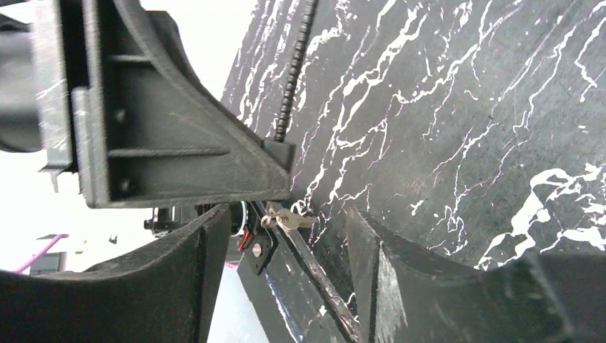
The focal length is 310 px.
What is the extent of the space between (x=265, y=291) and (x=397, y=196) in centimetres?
25.4

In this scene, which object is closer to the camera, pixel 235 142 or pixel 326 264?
pixel 235 142

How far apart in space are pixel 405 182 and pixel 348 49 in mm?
180

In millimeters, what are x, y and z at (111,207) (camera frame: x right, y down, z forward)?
(-79, 14, 127)

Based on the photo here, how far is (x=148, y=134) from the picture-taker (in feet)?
0.451

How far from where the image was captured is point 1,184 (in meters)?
0.340

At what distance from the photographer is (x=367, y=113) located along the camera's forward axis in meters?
0.331

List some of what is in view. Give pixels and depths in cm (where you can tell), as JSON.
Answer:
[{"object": "small silver key", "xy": [289, 221]}, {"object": "lock", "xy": [280, 154], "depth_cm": 15.4}]

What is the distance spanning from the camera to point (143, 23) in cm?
12.4

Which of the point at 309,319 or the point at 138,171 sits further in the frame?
the point at 309,319

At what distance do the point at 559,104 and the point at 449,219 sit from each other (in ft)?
0.353

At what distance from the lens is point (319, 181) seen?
0.379m

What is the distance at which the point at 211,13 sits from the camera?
60.0 cm

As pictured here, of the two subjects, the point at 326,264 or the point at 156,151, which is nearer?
the point at 156,151

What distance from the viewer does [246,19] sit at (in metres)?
0.605

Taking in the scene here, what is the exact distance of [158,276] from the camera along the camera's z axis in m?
0.070

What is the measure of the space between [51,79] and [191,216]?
0.318m

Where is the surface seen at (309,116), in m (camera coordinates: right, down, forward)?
(0.008, -0.077, 0.410)
